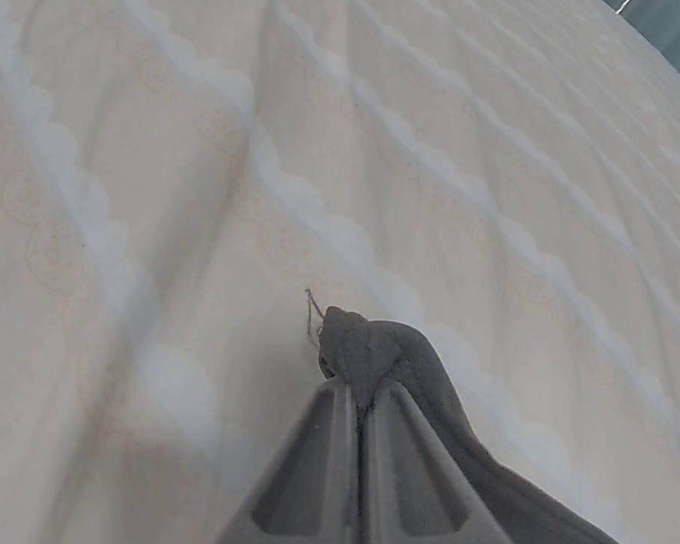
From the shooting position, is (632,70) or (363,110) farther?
(632,70)

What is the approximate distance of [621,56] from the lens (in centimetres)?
44.5

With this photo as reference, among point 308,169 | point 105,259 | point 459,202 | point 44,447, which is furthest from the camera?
point 459,202

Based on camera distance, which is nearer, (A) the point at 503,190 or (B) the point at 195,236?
(B) the point at 195,236

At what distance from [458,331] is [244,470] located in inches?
3.56

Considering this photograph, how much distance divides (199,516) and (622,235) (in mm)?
268

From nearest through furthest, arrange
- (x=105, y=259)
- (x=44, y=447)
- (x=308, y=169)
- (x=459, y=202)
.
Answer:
(x=44, y=447) → (x=105, y=259) → (x=308, y=169) → (x=459, y=202)

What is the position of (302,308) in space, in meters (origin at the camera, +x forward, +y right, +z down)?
(0.134, -0.013, 0.013)

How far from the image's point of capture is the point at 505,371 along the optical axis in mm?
149

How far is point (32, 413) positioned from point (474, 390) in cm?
14.3

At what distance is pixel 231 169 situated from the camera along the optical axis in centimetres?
14.3

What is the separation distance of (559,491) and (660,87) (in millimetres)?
658

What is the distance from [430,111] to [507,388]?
151 millimetres

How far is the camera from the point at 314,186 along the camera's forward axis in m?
0.156

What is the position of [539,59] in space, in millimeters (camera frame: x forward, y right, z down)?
(300, 189, -193)

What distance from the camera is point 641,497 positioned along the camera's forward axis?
5.75 inches

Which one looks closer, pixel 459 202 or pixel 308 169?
pixel 308 169

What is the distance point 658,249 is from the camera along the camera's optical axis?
0.232 m

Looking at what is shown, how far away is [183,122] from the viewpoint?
0.473 ft

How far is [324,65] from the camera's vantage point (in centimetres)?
18.9

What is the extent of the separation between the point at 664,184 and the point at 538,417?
0.294 metres

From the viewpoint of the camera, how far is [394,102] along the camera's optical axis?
19.7 cm

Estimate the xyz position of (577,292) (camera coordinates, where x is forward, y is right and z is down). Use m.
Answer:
(0.182, 0.122, 0.015)
